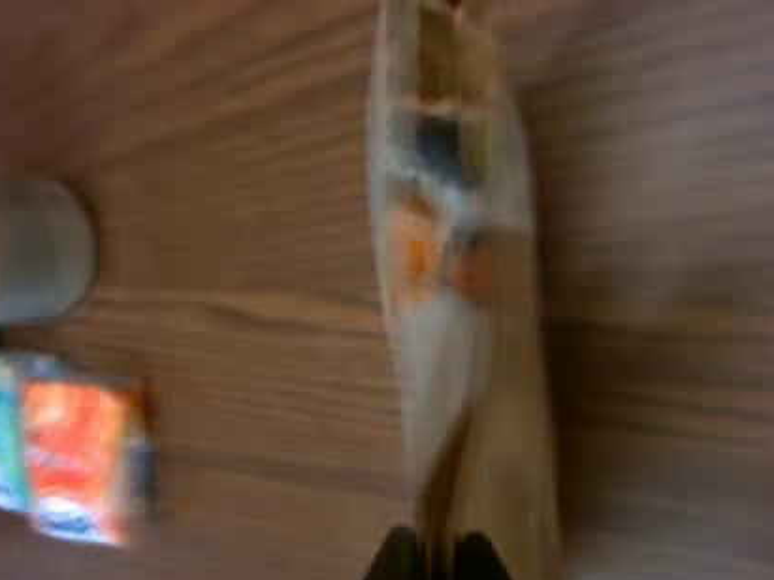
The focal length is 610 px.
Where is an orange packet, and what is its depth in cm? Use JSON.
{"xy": [81, 417], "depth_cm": 26.9}
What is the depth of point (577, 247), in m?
0.21
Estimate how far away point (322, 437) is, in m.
0.25
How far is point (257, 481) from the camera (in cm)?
26.9
